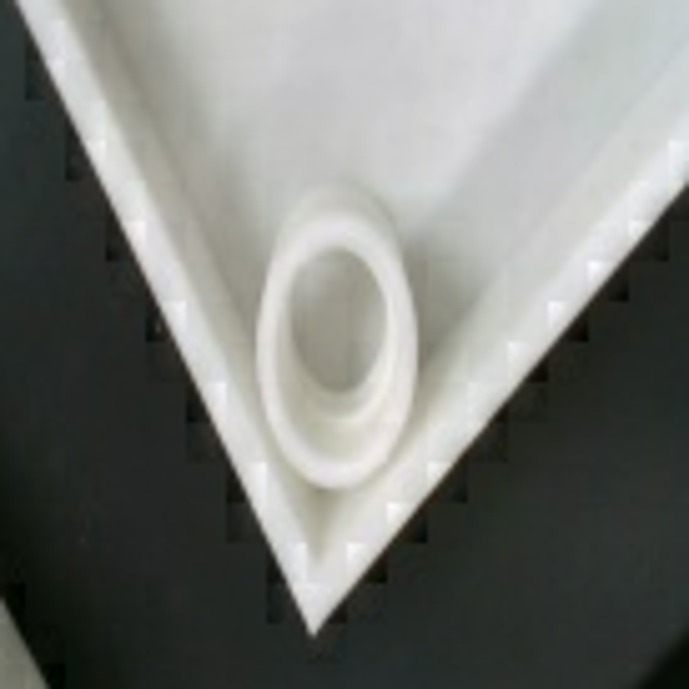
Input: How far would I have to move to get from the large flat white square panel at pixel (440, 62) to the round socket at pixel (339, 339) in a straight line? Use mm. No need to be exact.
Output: 41 millimetres
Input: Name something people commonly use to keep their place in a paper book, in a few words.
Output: a bookmark
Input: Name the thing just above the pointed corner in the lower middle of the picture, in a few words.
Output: a hollow round socket
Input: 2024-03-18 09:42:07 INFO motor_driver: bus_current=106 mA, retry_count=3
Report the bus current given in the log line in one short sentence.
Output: The bus current is 106 mA.
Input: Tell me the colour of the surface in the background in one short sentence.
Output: The background surface is dark grey, almost black.
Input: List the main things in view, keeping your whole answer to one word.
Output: Panel
